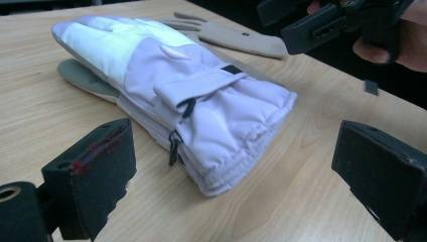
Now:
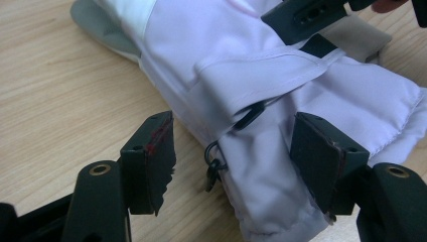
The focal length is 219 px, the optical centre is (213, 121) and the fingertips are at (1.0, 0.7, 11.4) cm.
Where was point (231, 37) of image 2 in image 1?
[176, 73]
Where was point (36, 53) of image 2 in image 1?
[26, 97]
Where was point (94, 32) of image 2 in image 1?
[79, 82]
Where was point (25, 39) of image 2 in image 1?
[14, 87]
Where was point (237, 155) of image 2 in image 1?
[185, 131]
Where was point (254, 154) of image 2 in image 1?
[194, 128]
